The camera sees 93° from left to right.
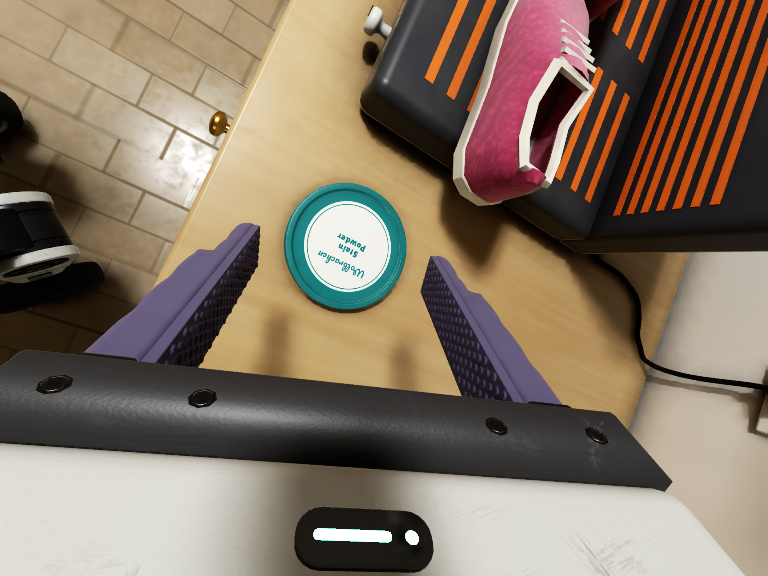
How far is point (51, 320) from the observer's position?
3.115 feet

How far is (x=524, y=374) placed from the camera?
11.6 centimetres

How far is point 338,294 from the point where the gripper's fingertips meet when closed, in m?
0.115

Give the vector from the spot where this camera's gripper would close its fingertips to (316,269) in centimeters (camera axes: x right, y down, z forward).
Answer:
(-3.5, 0.0, 10.3)

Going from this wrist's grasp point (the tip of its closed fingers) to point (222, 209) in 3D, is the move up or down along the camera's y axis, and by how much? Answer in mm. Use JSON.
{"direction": "up", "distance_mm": 46}

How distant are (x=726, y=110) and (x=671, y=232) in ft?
0.348

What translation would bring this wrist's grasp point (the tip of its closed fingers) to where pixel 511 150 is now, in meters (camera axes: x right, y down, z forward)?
(0.109, -0.078, 0.042)

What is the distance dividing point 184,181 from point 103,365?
3.747ft

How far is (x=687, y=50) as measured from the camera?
35.2 cm

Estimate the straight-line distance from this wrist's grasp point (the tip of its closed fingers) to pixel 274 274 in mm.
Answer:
120

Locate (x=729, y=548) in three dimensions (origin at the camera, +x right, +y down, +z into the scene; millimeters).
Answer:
(353, 266, 374)

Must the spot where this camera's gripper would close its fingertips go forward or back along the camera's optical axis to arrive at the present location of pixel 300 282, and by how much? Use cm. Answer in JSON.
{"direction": "forward", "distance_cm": 9.7}

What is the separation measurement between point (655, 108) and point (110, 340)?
1.530ft

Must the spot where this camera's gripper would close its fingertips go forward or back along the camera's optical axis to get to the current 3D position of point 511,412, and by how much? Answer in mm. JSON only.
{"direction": "back", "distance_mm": 124}

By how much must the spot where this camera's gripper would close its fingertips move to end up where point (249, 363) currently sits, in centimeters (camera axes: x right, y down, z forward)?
(-8.9, 7.8, 9.5)

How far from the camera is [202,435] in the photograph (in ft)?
0.198

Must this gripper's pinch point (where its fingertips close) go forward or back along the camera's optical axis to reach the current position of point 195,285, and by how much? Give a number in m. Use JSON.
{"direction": "back", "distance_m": 0.084}

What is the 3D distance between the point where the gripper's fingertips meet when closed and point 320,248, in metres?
0.109

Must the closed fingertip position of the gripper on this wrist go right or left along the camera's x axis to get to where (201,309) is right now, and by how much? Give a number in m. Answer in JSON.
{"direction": "left", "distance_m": 0.036}

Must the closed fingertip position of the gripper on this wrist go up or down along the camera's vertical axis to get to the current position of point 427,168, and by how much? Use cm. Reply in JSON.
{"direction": "up", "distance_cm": 9.9}
